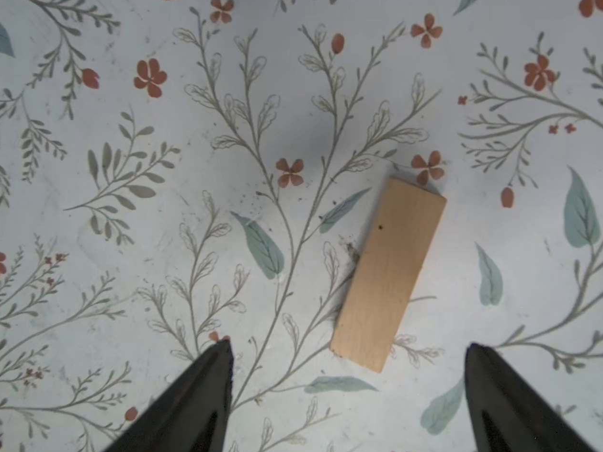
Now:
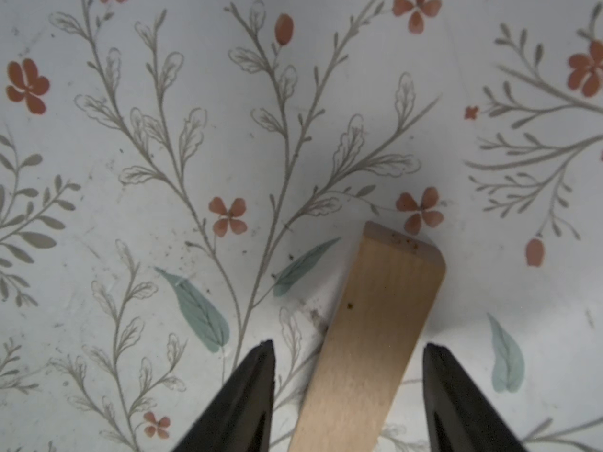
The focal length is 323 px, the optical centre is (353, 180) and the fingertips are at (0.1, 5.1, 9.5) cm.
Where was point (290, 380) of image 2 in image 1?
[329, 300]
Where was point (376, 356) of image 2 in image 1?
[398, 266]
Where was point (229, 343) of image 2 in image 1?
[283, 271]
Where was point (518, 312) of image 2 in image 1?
[497, 242]
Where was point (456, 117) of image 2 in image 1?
[452, 103]
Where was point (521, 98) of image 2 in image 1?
[495, 91]
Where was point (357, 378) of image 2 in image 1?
[384, 284]
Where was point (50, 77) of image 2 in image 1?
[168, 72]
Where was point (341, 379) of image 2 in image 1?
[372, 284]
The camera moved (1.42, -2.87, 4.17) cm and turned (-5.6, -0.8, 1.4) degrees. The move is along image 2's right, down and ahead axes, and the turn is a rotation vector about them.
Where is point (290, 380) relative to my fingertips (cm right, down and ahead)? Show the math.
Match in image 1: (329, 300)
Lens distortion: small
Without the rotation = (329, 300) rotated by (5.6, 0.8, -1.4) degrees = (337, 266)
Parallax in y = 266 - 380 = -114 px
Pixels from centre = 266 - 180 = 86 px
Depth = (focal length * move down - pixels from centre * move ahead) / parallax = (323 * (-2.87) - 86 * 4.17) / (-114) = (-927.01 - 358.62) / (-114) = -1285.63 / (-114) = 11.3 cm
Right of the camera ~ -2.2 cm
Down from the camera ~ 6.6 cm
Offset = (right, down, depth) - fingertips = (-2.2, 6.6, 11.3) - (0.1, 5.1, 9.5) = (-2.3, 1.5, 1.8) cm
Would closing now pinch that exact spot? no
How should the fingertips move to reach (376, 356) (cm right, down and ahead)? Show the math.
Match in image 1: (398, 266)
Lens distortion: small
Without the rotation = (398, 266) rotated by (5.6, 0.8, -1.4) degrees = (403, 232)
Parallax in y = 232 - 356 = -124 px
Pixels from centre = 232 - 180 = 52 px
Depth = (focal length * move down - pixels from centre * move ahead) / parallax = (323 * (-2.87) - 52 * 4.17) / (-124) = (-927.01 - 216.84) / (-124) = -1143.85 / (-124) = 9.2 cm
Right of the camera ~ 0.7 cm
Down from the camera ~ 4.7 cm
Offset = (right, down, depth) - fingertips = (0.7, 4.7, 9.2) - (0.1, 5.1, 9.5) = (0.6, -0.4, -0.3) cm
Would closing now pinch that exact spot? yes
